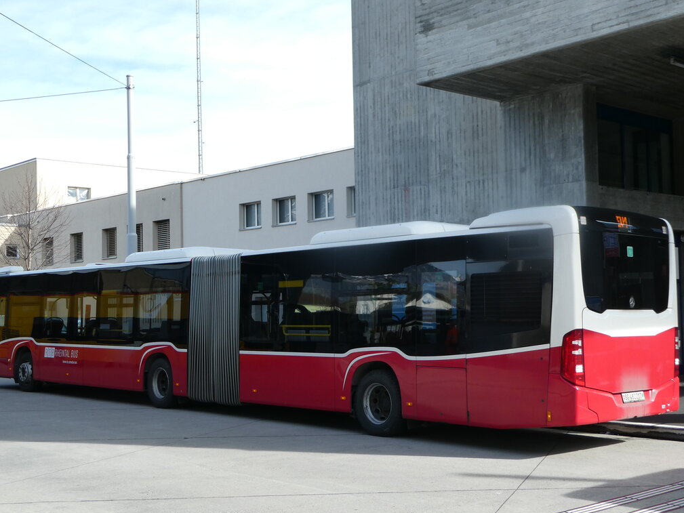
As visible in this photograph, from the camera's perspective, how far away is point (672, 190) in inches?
804

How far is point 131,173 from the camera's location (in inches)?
957

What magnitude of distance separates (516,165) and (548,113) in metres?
1.21

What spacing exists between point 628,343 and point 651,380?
73 centimetres

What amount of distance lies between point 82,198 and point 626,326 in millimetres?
52803

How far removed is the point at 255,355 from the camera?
14.7 meters

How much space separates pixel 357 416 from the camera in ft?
42.3

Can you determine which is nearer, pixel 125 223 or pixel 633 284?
pixel 633 284

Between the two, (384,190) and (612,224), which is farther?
(384,190)

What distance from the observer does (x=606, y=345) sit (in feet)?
35.1

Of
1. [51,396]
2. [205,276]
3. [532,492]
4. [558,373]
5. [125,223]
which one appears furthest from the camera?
[125,223]

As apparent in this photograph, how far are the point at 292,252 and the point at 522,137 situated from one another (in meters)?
6.32

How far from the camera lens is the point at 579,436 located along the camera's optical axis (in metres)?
12.5

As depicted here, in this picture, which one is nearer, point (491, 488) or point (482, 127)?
point (491, 488)

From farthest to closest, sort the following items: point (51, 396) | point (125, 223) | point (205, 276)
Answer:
point (125, 223)
point (51, 396)
point (205, 276)

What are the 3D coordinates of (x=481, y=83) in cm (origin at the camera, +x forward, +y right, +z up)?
(1707, 271, 337)

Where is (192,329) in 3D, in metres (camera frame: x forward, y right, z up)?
(16.11, -2.75, -1.35)

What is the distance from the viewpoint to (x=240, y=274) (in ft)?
50.3

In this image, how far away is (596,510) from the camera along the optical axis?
24.9 feet

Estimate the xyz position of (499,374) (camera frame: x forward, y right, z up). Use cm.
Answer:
(1097, 198, -148)

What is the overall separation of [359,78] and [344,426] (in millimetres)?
11332

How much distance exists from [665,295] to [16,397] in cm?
1395

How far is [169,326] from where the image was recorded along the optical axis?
54.7ft
